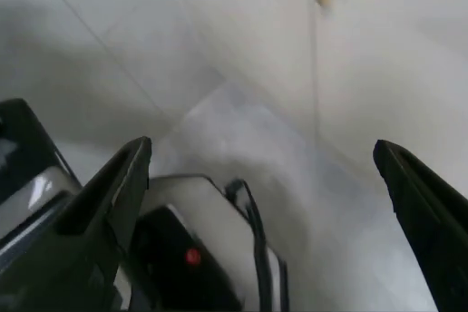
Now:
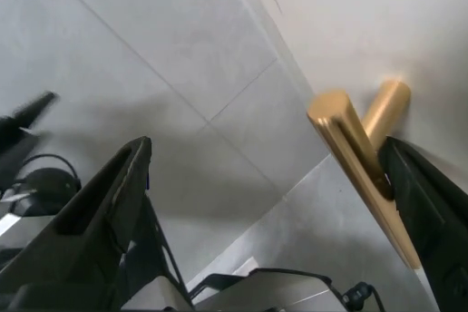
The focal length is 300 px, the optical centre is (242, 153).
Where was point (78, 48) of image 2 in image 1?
out of view
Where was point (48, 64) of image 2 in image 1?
out of view
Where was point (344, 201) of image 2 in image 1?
[227, 128]
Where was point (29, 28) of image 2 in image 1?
out of view
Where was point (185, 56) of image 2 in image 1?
out of view
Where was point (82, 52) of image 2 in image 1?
out of view
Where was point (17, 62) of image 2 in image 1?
out of view
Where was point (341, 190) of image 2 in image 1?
[225, 118]
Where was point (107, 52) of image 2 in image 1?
out of view
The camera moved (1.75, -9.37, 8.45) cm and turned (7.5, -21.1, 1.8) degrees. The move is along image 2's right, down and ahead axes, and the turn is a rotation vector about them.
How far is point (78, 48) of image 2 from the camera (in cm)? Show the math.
Same point in image 1: out of view, so can't triangulate
Depth by eye: about 60.8 cm
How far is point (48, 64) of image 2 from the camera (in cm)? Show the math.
Same point in image 1: out of view, so can't triangulate
Depth by eye: about 60.9 cm
